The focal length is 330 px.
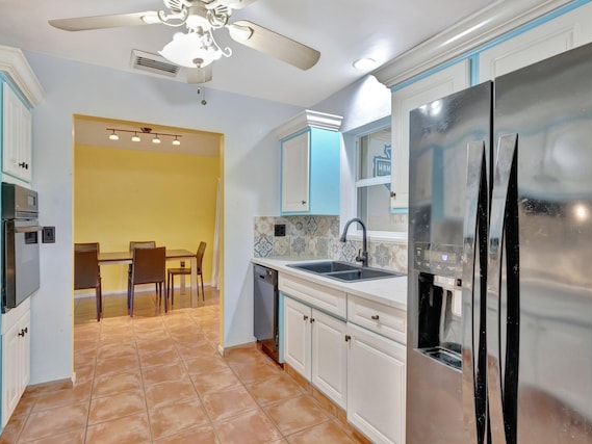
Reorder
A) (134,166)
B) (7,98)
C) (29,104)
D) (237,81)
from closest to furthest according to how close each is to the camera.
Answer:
1. (7,98)
2. (29,104)
3. (237,81)
4. (134,166)

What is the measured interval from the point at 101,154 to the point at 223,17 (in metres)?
4.79

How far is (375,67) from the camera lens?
256 cm

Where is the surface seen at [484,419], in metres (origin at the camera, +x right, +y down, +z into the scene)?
(0.57, 0.60, 1.01)

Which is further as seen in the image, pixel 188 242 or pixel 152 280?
pixel 188 242

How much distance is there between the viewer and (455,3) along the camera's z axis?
1795 mm

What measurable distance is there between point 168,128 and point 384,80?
6.13 feet

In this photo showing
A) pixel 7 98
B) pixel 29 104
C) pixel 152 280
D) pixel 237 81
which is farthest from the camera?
pixel 152 280

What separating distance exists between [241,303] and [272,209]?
95 cm

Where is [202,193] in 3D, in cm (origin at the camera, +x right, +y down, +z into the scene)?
(-172, -51, 610)

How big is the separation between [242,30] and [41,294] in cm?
234

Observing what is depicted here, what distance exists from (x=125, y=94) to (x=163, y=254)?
2.34 m

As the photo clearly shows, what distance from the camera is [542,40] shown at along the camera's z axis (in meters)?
1.32

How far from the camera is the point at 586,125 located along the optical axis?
31.0 inches

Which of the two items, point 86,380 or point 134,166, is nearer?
point 86,380

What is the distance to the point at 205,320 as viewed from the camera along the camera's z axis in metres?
4.12

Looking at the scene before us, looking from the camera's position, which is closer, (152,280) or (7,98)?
(7,98)

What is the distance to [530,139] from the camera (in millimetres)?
897

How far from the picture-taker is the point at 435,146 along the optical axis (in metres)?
1.20

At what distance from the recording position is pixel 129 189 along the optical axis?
18.2 feet

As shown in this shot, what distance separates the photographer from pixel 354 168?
3103 mm

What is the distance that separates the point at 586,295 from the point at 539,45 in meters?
1.08

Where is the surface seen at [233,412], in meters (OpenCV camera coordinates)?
(-0.41, 1.25, 2.18)
